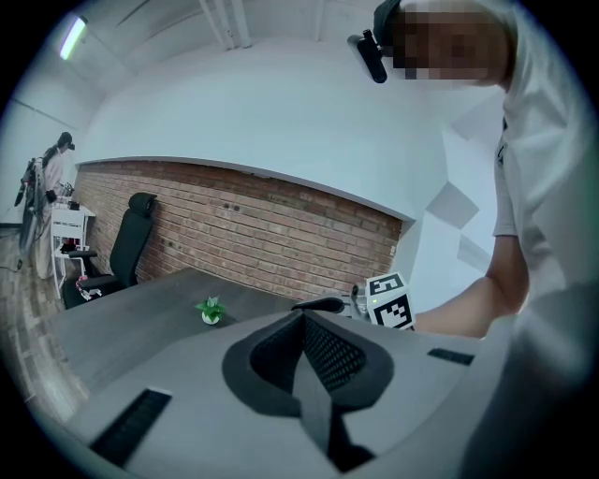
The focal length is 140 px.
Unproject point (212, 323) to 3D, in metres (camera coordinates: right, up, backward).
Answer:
(-0.301, -0.289, -0.401)

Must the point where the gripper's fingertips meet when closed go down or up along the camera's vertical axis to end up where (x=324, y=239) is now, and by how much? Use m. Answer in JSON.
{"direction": "up", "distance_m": 0.058}

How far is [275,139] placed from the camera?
66.9 cm

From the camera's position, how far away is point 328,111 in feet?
2.203

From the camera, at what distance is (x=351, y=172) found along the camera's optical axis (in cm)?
68.5

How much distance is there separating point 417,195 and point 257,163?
95.2 centimetres

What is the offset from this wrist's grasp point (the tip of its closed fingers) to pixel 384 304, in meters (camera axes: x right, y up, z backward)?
(0.107, -0.036, -0.057)

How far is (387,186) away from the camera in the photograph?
693 mm

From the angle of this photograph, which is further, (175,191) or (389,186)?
(175,191)

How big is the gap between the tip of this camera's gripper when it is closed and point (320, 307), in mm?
164

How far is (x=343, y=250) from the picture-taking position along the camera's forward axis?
837mm

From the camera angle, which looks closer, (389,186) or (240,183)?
(389,186)

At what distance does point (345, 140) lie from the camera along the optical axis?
0.680 meters

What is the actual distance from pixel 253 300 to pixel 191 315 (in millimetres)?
316

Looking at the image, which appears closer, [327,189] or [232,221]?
[327,189]

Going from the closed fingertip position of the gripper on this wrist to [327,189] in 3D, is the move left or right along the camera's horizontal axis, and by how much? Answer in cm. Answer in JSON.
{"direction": "right", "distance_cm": 13.6}

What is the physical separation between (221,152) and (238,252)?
1.960 ft

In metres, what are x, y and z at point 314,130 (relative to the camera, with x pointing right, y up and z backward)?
(0.082, 0.613, -0.673)

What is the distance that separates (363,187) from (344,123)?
41.4 cm

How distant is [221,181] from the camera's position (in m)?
0.800

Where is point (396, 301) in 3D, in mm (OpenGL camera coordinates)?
(133, -86, -165)

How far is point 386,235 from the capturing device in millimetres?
842

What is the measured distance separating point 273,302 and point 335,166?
79.7 cm

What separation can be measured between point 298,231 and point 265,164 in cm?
41.4

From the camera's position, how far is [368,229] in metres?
0.836
